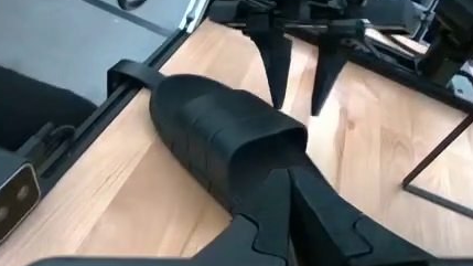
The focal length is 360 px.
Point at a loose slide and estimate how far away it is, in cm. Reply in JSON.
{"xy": [223, 126], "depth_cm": 28.4}
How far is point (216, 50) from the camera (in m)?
0.46
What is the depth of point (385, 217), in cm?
35.0
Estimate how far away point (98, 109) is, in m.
0.34
